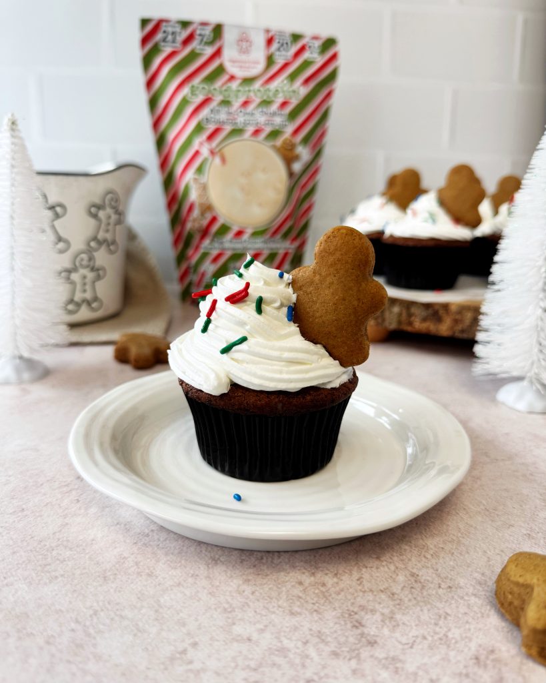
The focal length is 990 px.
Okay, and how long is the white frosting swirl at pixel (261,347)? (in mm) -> The object referred to as the white frosting swirl at pixel (261,347) is roughly 75 millimetres long.
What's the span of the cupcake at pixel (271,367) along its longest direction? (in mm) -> Judging from the image, the cupcake at pixel (271,367) is about 116 millimetres long.
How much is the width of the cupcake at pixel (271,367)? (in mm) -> The real width of the cupcake at pixel (271,367) is roughly 76 millimetres.
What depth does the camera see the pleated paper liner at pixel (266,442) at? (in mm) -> Measured from the camera, the pleated paper liner at pixel (266,442) is 428 millimetres away.
